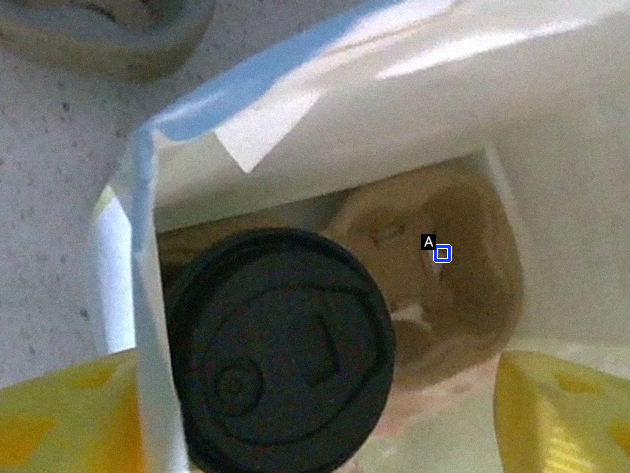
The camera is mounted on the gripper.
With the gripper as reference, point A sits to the right.
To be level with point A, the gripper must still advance 22 centimetres.
